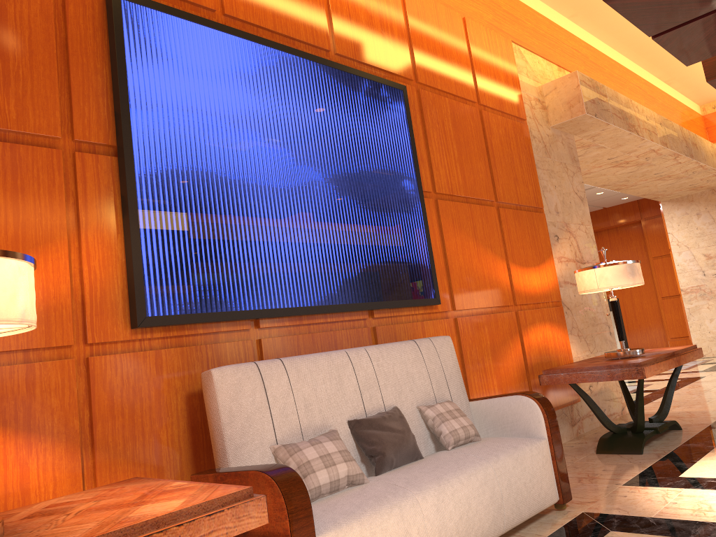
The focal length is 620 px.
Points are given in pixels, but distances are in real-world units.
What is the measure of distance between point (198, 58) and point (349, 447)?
1.90m

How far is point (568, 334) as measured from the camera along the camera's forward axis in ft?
16.8

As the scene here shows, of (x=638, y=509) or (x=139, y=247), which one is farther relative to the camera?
(x=638, y=509)

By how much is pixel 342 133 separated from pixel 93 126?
4.69 feet

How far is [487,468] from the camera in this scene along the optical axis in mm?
2700

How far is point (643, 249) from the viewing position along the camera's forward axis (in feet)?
41.9

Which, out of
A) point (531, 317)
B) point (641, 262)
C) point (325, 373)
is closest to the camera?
point (325, 373)

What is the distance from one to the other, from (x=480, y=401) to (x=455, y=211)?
142 cm

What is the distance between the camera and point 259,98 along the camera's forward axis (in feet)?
10.2

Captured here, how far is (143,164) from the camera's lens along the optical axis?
2.57 metres

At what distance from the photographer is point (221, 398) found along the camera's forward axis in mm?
2371

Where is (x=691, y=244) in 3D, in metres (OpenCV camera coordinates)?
(5.71, 0.01, 10.62)

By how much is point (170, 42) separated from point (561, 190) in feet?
13.3

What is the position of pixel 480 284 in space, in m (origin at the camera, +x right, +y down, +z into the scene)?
(0.85, 0.28, 4.33)

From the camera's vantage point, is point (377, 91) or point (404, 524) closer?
point (404, 524)

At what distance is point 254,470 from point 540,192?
400 centimetres

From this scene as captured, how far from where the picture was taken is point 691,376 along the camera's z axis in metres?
7.88

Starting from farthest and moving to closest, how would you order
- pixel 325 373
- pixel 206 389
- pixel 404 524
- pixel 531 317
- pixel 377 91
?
pixel 531 317
pixel 377 91
pixel 325 373
pixel 206 389
pixel 404 524

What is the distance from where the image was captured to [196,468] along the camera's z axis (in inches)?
98.7

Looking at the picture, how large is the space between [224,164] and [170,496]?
157 centimetres

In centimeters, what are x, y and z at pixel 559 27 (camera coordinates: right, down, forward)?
(214, -229, 657)

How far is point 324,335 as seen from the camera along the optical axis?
317cm

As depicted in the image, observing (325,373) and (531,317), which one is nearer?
(325,373)
